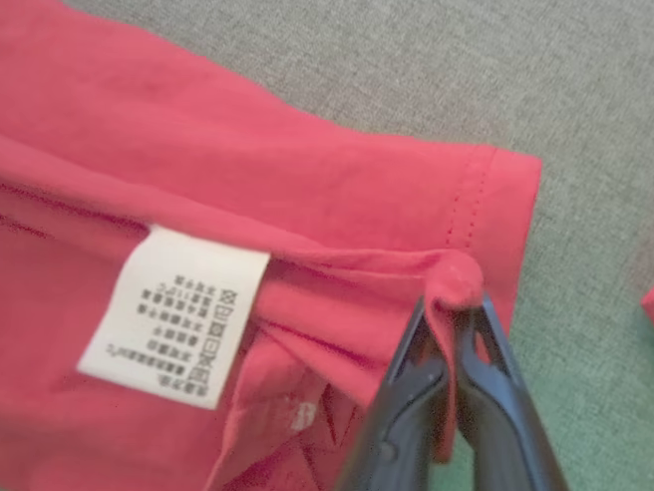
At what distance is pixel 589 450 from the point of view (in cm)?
11.8

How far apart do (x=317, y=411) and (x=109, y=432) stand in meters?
0.050

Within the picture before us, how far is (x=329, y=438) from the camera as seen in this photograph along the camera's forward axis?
120mm

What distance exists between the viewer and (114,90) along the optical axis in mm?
154

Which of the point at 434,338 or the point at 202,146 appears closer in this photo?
the point at 434,338

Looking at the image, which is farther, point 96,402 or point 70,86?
point 70,86

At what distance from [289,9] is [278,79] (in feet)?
0.093

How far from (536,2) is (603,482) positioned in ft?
0.519

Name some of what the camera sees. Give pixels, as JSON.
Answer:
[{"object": "white care label", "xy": [175, 315]}]

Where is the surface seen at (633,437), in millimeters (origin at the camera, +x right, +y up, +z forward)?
(82, -52, 117)

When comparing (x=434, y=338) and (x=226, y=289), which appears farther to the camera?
(x=226, y=289)

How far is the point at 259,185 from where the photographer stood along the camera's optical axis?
12.9cm

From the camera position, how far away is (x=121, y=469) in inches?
5.24

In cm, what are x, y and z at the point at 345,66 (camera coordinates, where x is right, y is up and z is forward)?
(0.6, 5.8, 16.4)

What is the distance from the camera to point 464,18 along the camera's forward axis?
0.166m

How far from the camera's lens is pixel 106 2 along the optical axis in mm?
186

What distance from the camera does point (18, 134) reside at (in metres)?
0.150

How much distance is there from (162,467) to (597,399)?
0.370 feet
